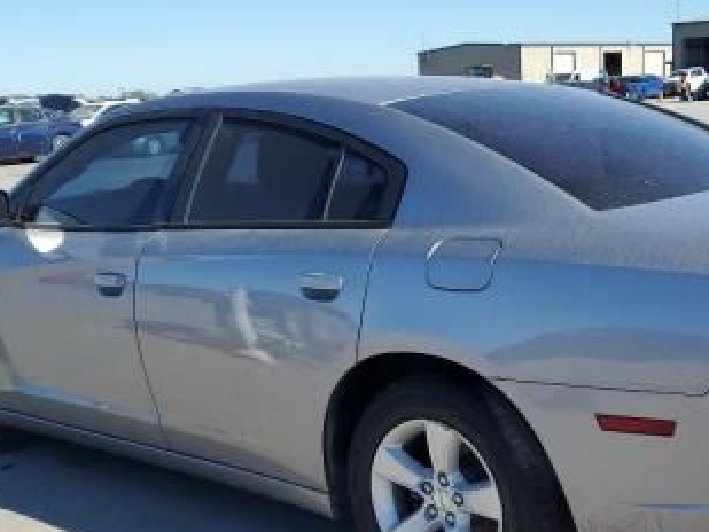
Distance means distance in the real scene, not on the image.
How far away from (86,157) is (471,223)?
1.93 meters

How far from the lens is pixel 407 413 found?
319 cm

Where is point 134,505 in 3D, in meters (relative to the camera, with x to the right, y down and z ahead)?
(-0.82, 0.89, 4.31)

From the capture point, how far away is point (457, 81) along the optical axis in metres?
4.16

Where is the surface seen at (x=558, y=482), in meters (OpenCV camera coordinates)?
(0.53, 0.56, 2.94)

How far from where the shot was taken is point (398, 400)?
10.6ft

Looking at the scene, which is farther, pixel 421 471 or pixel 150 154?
pixel 150 154

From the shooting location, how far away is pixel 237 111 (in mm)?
3966

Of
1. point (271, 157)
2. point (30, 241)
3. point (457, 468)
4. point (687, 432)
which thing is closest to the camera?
point (687, 432)

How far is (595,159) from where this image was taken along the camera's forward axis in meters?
3.43

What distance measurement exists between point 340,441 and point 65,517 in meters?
1.35

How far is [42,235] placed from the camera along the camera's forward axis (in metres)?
4.48

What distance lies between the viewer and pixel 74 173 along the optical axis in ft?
15.0

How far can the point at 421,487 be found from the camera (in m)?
3.23

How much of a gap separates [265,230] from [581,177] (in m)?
1.02

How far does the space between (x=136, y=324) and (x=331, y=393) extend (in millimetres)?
915

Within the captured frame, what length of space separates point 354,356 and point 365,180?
0.55 meters

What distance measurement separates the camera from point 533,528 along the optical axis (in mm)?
2972

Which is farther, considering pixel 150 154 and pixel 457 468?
pixel 150 154

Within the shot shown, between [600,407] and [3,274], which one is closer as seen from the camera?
[600,407]

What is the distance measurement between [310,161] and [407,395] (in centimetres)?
89

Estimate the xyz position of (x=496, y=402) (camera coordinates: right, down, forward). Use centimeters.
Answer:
(37, 36, 301)

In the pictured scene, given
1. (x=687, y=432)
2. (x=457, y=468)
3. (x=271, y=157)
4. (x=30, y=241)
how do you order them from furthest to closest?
(x=30, y=241) → (x=271, y=157) → (x=457, y=468) → (x=687, y=432)
